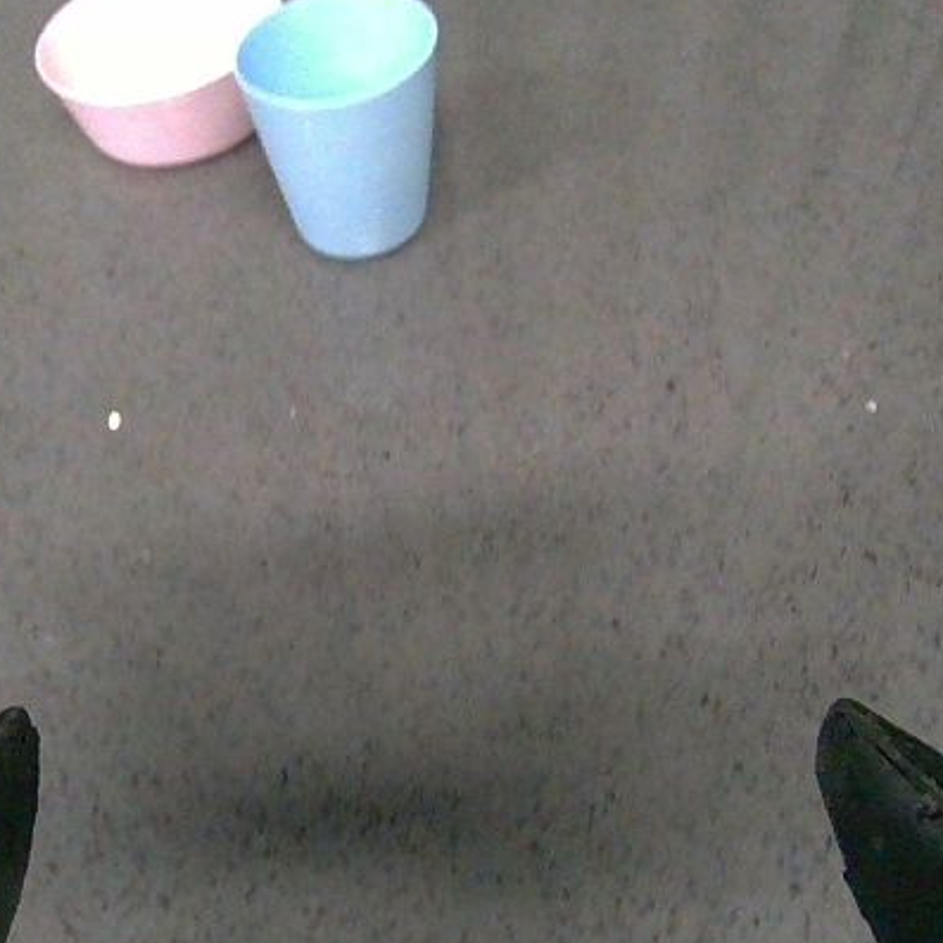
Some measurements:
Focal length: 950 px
Question: Work out how much the end effector should move sideways and vertically to point at the cup at pixel (338, 67). Answer in meters.
Answer: 0.013 m left / 0.037 m up

Question: How far must the jaws travel forward to reach the level of the cup at pixel (338, 67), in meters?
Answer: Approximately 0.348 m

